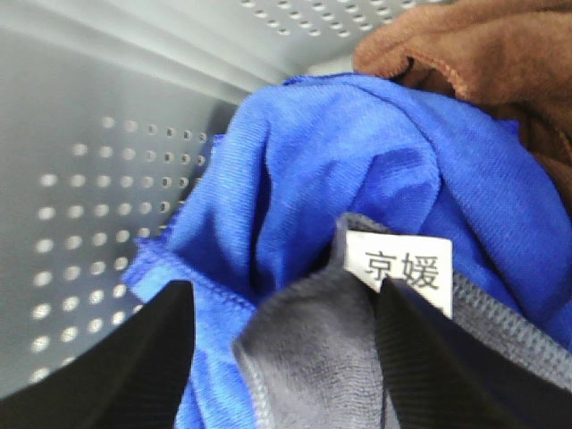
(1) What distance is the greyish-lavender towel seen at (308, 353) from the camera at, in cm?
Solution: 13.7 cm.
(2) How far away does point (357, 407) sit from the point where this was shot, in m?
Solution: 0.144 m.
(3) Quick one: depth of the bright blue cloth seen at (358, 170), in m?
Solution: 0.158 m.
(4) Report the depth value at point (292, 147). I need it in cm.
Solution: 16.9 cm.
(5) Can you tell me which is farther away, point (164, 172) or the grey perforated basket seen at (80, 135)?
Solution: Point (164, 172).
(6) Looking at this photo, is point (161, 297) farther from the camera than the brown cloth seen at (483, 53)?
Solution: No.
